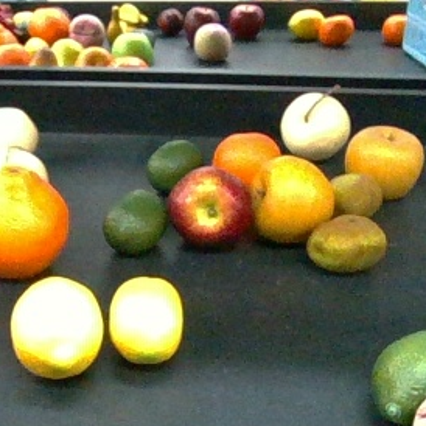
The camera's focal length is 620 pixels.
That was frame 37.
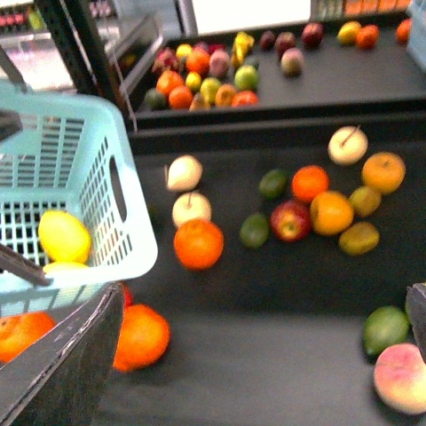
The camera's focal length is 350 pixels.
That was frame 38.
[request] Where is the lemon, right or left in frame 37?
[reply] left
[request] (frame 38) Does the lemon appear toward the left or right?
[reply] left
